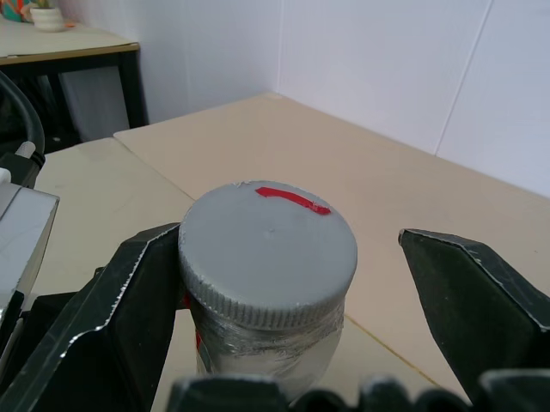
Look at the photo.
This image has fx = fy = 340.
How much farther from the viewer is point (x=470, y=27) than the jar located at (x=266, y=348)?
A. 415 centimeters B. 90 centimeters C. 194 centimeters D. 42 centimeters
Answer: D. 42 centimeters
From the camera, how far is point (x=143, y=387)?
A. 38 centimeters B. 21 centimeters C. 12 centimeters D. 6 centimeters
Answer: D. 6 centimeters
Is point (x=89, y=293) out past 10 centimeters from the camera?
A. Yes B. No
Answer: B. No
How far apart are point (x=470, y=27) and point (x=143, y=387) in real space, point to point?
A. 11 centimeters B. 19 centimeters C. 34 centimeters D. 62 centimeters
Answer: D. 62 centimeters
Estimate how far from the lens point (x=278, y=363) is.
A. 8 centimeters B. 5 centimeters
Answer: A. 8 centimeters
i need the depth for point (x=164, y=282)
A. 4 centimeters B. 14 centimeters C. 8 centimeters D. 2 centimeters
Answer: C. 8 centimeters
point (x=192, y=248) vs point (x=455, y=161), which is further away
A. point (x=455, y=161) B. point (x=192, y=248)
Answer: A. point (x=455, y=161)
